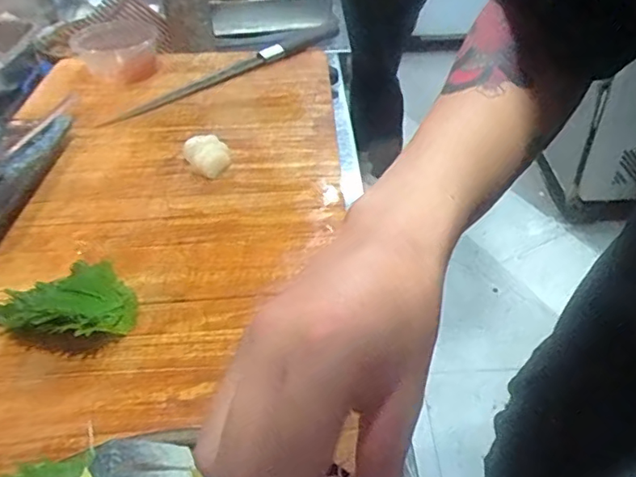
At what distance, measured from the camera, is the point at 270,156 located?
563 millimetres

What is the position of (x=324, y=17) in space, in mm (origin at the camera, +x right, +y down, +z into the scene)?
(12, -397, 955)

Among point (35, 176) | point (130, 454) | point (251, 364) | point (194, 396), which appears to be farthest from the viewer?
point (35, 176)

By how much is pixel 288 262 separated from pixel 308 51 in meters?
0.451

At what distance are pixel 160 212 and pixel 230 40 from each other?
47.9cm

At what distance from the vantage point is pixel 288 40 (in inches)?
37.48

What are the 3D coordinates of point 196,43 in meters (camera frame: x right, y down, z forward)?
(-0.174, -0.281, 0.777)

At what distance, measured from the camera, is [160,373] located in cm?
36.1

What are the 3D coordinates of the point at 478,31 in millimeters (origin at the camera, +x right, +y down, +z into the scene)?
(102, -132, 335)

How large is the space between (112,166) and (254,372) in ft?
1.443

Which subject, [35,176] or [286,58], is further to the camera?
[286,58]

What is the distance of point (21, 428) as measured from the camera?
1.106 feet

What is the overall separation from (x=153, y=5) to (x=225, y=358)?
2.989 ft

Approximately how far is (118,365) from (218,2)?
0.635 m

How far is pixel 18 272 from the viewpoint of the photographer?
0.442 metres

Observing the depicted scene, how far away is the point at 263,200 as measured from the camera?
1.653 feet

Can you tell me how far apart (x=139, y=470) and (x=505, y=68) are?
27.4 cm

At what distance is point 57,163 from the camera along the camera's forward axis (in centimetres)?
55.3

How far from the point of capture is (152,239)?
46.6 cm

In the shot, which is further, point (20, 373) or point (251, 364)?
point (20, 373)

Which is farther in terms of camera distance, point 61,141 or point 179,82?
point 179,82

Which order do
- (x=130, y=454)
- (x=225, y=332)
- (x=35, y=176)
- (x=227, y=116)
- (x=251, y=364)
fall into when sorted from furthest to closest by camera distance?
(x=227, y=116)
(x=35, y=176)
(x=225, y=332)
(x=130, y=454)
(x=251, y=364)

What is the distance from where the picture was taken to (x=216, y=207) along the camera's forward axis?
1.636 ft
